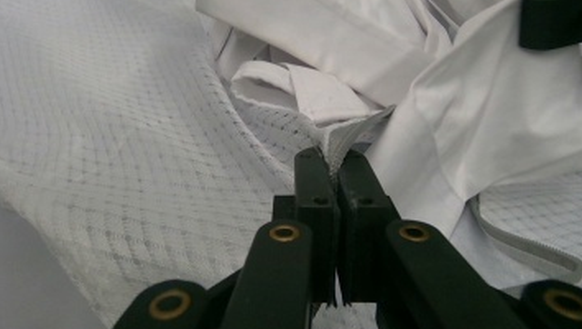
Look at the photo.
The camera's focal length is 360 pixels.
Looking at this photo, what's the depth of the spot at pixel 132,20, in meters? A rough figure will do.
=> approx. 0.26 m
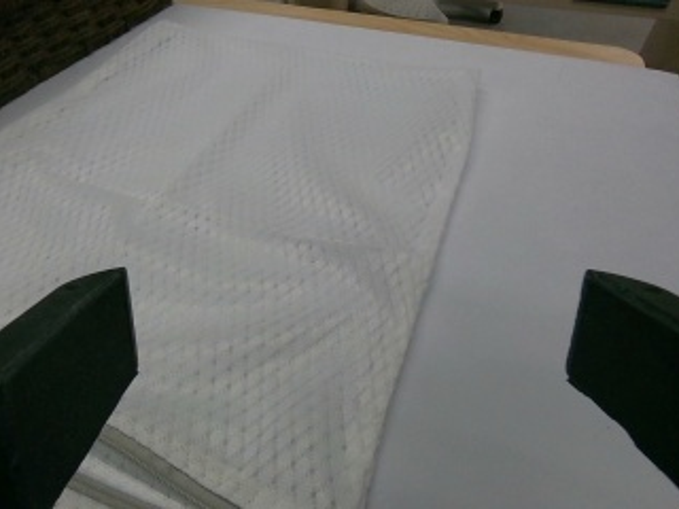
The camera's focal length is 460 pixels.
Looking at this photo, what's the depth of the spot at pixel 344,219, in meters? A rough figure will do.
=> approx. 0.24 m
